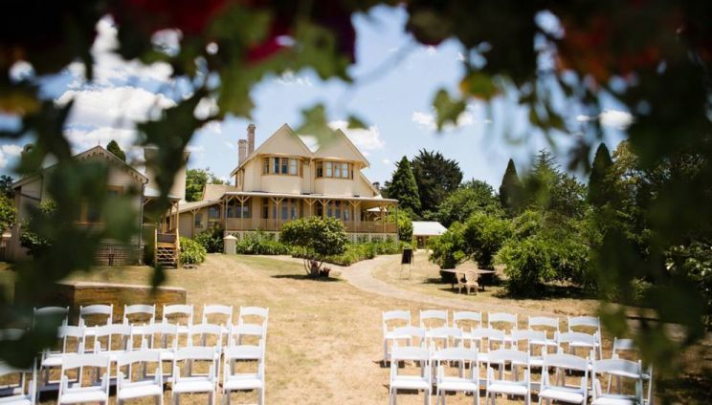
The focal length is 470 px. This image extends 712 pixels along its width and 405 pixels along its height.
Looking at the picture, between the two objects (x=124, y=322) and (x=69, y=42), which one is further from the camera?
(x=124, y=322)

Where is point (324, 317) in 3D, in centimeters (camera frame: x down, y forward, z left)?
(321, 1315, 87)

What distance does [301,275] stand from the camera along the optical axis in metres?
22.0

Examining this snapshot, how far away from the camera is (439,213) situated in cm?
6312

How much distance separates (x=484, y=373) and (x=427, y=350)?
256 centimetres

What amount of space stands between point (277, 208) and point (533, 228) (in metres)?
21.2

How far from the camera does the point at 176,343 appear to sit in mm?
7340

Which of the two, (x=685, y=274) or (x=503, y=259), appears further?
(x=503, y=259)

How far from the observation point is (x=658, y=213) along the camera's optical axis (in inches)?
26.5

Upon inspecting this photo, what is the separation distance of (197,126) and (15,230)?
2561cm

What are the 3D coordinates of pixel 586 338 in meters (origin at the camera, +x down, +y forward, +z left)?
(2.19, 7.57, -3.69)

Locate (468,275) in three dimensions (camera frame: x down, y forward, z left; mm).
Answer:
(2828, 18234, -4344)

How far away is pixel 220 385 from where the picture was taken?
7.71 m

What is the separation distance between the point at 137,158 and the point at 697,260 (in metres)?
7.94

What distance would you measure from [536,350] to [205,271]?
15829 millimetres

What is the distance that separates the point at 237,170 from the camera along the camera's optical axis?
40438 millimetres

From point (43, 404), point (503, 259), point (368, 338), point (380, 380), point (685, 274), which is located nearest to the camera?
point (685, 274)

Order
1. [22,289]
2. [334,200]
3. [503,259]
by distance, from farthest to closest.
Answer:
[334,200]
[503,259]
[22,289]

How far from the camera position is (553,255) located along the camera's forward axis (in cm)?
1767

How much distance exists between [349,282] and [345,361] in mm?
11554

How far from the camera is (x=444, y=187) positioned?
7431 centimetres

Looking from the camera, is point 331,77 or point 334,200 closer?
point 331,77

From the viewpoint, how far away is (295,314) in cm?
1343
